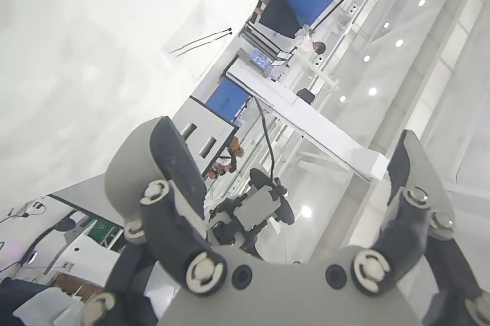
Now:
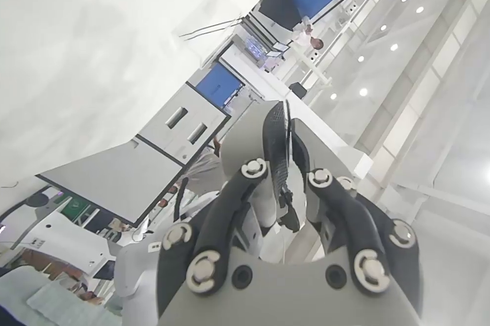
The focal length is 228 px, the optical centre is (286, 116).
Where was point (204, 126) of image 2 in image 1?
[213, 139]
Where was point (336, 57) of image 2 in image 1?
[342, 59]
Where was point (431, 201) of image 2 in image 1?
[456, 197]
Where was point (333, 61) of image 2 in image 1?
[339, 63]
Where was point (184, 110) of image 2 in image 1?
[193, 125]
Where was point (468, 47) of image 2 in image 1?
[476, 34]
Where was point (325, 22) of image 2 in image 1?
[327, 26]
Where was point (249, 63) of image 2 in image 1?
[255, 74]
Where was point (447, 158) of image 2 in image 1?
[468, 151]
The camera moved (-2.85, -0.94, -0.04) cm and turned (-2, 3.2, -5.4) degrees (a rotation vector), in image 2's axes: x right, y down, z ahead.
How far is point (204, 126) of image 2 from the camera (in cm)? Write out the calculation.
Match in image 1: (213, 139)
Lens distortion: small
Without the rotation = (213, 139) rotated by (2, -3.2, 5.4) degrees = (197, 124)
Disparity in x = 197 − 204 = -7 px, too small to triangulate
Depth by eye ≈ 103.3 cm
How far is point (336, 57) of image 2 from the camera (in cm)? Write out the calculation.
Match in image 1: (342, 59)
Lens distortion: small
Without the rotation = (342, 59) rotated by (2, -3.2, 5.4) degrees = (335, 56)
Disparity in x = 335 − 336 = -1 px, too small to triangulate
Depth by eye ≈ 494.1 cm
